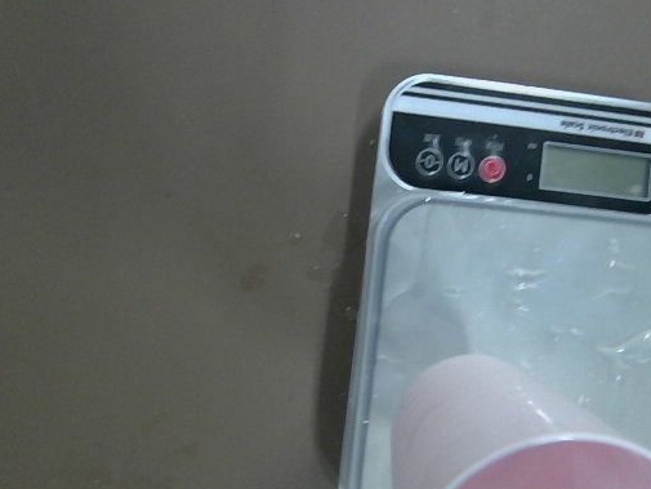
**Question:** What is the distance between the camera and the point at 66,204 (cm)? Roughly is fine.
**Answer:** 28 centimetres

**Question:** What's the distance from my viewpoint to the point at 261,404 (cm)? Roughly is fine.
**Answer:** 29 centimetres

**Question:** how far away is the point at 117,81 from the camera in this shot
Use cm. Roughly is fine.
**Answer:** 28 centimetres

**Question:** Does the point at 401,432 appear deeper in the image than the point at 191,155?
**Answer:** no

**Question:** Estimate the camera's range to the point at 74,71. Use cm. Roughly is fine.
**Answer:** 28 centimetres

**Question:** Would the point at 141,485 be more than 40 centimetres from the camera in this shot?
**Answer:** no

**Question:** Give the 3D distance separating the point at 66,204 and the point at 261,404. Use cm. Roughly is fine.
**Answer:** 13 centimetres

